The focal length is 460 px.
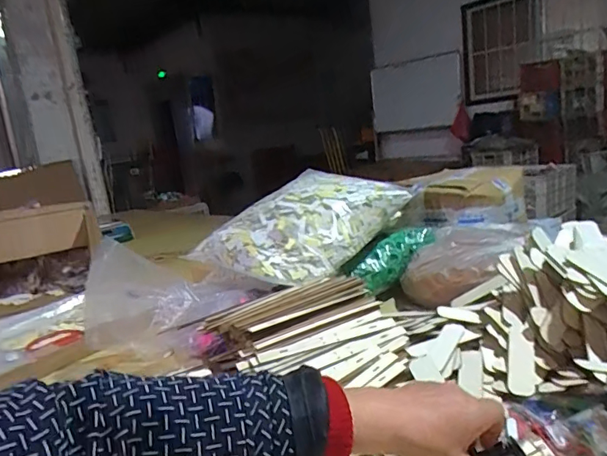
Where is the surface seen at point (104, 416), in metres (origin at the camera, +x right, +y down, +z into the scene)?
(-0.127, 0.120, 0.297)

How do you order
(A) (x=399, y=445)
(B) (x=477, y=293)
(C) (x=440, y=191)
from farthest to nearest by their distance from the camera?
1. (C) (x=440, y=191)
2. (B) (x=477, y=293)
3. (A) (x=399, y=445)

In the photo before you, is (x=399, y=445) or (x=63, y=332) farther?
(x=63, y=332)

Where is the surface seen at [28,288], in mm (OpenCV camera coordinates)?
(-713, 156, 1204)

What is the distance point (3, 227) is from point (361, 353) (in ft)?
3.10

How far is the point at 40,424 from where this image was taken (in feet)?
0.87

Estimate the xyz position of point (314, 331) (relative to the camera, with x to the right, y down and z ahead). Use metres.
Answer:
(0.015, 0.141, 0.631)

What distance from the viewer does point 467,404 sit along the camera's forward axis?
1.276ft

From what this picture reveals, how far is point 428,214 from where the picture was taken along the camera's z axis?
3.374 feet

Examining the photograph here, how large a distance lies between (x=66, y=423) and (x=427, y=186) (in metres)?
0.91

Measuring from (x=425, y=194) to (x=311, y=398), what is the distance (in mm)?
781

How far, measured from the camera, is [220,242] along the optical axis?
0.80 meters

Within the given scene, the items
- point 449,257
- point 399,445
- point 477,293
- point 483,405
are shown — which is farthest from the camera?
point 449,257

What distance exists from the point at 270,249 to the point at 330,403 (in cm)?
43.5

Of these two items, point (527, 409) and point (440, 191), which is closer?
point (527, 409)

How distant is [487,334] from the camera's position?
1.990ft

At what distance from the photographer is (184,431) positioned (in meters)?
0.30

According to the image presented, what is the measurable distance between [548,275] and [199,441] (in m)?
0.49

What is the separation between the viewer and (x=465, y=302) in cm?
71.4

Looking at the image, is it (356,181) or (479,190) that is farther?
(479,190)

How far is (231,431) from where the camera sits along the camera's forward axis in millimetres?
313

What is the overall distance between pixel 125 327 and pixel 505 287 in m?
0.68

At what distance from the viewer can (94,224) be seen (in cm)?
114.1
